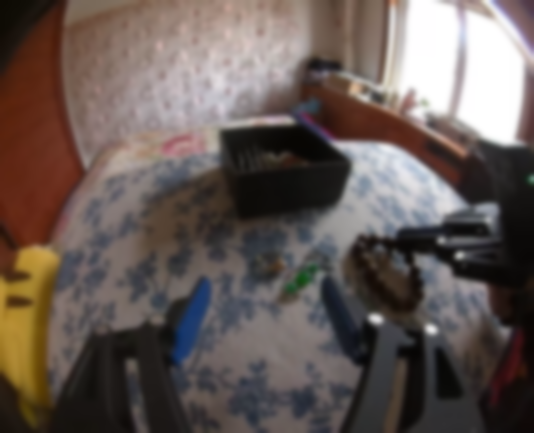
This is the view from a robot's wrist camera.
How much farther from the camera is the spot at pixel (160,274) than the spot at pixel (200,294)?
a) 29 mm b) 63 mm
b) 63 mm

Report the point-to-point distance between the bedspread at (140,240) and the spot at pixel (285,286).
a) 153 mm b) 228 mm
a) 153 mm

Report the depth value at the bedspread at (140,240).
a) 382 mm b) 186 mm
b) 186 mm

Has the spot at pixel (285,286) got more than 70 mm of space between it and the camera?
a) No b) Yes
b) Yes

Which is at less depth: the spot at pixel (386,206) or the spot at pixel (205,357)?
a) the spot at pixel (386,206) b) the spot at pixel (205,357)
b) the spot at pixel (205,357)

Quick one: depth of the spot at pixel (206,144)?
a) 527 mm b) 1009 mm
b) 1009 mm

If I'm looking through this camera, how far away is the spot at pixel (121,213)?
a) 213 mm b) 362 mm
a) 213 mm

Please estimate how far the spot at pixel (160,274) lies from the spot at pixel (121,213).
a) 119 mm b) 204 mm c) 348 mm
a) 119 mm

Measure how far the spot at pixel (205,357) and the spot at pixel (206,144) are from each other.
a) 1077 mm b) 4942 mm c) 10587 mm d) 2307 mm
a) 1077 mm

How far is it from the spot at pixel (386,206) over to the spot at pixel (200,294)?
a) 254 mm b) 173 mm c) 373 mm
a) 254 mm

